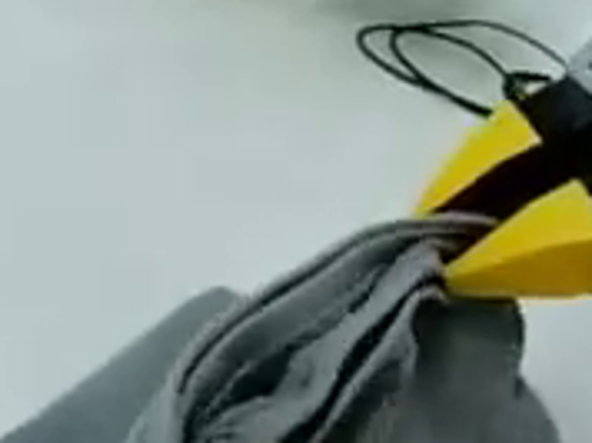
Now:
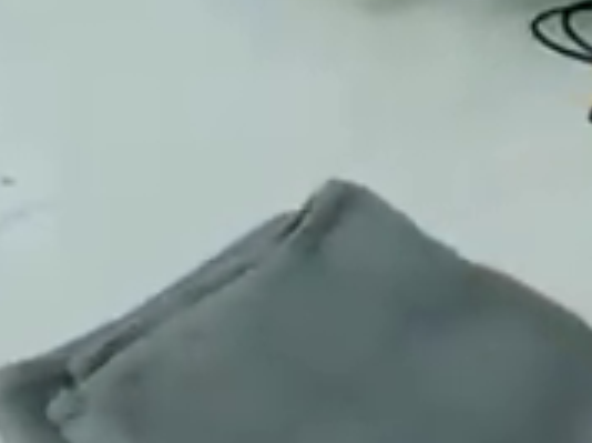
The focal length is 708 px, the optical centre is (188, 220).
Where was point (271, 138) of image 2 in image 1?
[67, 89]
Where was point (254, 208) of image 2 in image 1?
[35, 156]
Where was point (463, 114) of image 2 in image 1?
[268, 105]
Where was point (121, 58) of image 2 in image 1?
out of view
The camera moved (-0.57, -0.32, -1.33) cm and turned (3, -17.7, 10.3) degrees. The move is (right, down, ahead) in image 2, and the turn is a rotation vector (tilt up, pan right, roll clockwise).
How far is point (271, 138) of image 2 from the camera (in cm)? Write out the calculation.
Match in image 1: (67, 89)
Lens distortion: small
Without the rotation = (67, 89) rotated by (-3, 17.7, -10.3) degrees = (269, 132)
Shift in y = 132 - 138 = -6 px, too small to triangulate
Depth: about 47.4 cm
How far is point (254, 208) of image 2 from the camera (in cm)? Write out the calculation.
Match in image 1: (35, 156)
Lens distortion: small
Without the rotation = (35, 156) rotated by (-3, 17.7, -10.3) degrees = (250, 202)
Shift in y = 202 - 208 = -6 px, too small to triangulate
Depth: about 41.1 cm
